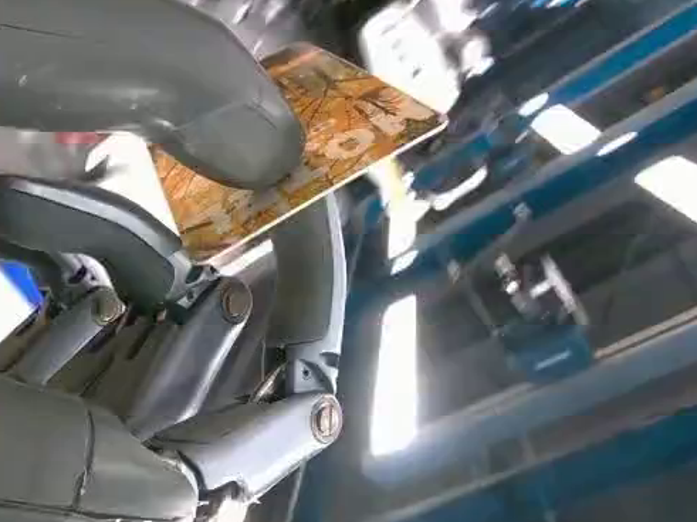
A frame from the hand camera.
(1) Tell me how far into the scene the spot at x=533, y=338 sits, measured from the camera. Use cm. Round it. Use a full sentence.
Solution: The spot at x=533, y=338 appears at a camera distance of 216 centimeters.
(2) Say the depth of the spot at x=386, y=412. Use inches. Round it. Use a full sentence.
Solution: The distance from the camera to the spot at x=386, y=412 is 114 inches.
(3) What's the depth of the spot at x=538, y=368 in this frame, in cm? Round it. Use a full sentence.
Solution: The depth of the spot at x=538, y=368 is 211 centimeters.
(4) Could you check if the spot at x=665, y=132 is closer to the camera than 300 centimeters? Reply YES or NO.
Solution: NO.
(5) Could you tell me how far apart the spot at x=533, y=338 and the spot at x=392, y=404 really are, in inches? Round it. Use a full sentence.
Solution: The real-world distance between the spot at x=533, y=338 and the spot at x=392, y=404 is approximately 39 inches.
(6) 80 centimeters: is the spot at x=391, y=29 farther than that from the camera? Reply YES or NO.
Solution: YES.
